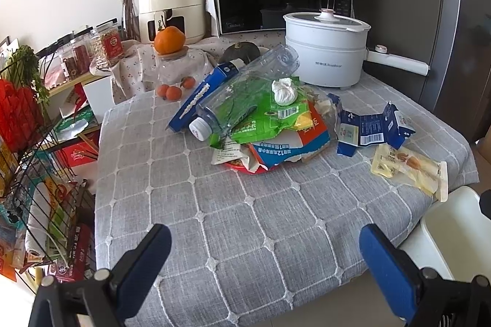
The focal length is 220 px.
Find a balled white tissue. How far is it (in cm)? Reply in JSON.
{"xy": [282, 91], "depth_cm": 33.0}
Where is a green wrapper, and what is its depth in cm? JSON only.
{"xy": [270, 120], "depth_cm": 31.7}
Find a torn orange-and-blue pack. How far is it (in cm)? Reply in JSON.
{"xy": [292, 146], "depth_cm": 33.3}
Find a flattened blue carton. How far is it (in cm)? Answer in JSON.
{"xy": [372, 127], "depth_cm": 40.4}
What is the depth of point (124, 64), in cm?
57.3
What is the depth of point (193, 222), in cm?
27.2
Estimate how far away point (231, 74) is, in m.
0.323
